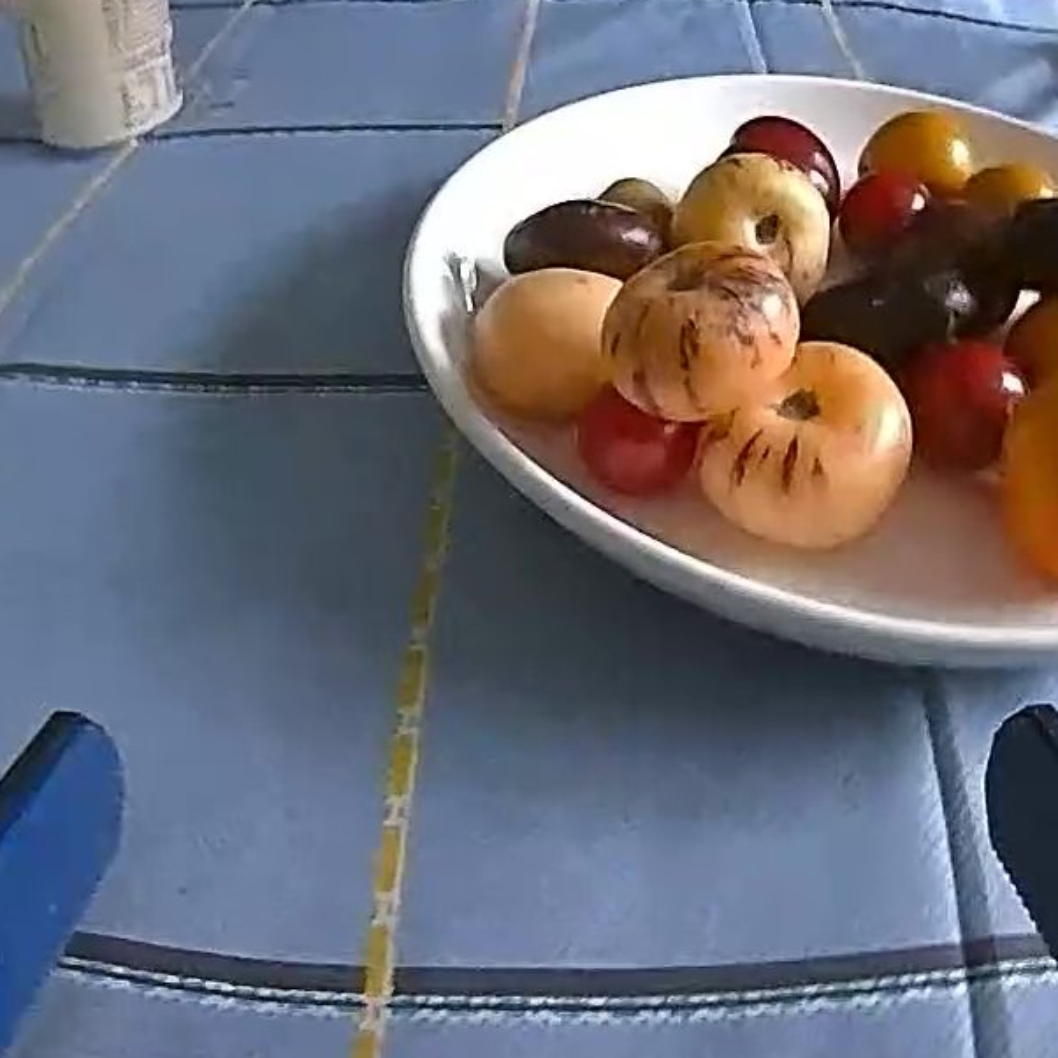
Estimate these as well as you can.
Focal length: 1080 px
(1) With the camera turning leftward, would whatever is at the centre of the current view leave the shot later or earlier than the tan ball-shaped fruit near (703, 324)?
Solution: Later
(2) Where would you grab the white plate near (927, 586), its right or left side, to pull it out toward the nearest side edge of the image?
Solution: Right
